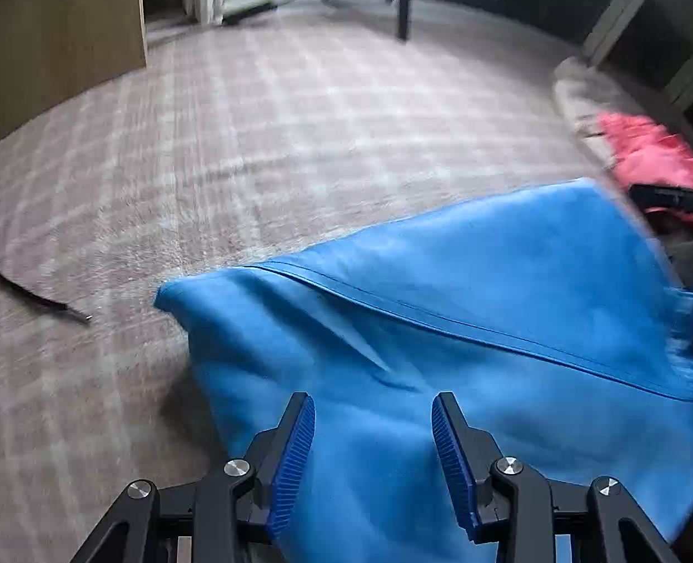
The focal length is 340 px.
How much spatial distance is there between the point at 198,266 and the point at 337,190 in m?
0.089

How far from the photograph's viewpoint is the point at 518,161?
240 mm

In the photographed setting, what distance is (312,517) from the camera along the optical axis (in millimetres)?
101

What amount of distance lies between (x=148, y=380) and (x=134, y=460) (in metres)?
0.039

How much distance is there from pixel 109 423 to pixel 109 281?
0.074 metres

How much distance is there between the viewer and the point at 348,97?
0.241 meters

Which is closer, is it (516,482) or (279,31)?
(516,482)

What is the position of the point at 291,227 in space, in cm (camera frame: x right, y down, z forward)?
(-2.9, -2.9, 17.9)

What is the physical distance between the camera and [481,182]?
0.716 feet

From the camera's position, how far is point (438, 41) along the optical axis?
336 millimetres

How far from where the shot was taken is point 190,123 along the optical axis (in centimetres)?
21.0

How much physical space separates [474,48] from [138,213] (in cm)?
42.6

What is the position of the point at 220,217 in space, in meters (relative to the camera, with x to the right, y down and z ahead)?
(-0.069, -0.036, 0.177)

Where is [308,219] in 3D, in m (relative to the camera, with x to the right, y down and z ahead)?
(-0.021, -0.034, 0.183)

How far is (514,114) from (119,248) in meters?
0.344

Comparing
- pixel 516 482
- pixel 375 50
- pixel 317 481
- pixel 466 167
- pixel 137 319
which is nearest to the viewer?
pixel 516 482

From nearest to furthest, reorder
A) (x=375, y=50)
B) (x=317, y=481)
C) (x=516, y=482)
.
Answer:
(x=516, y=482) → (x=317, y=481) → (x=375, y=50)

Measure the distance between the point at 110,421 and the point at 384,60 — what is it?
0.354 meters

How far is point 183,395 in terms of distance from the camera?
0.135 meters

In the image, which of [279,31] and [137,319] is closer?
[137,319]

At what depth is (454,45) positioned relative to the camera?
1.112 ft

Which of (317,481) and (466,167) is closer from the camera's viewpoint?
(317,481)

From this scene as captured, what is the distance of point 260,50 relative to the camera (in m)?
0.267
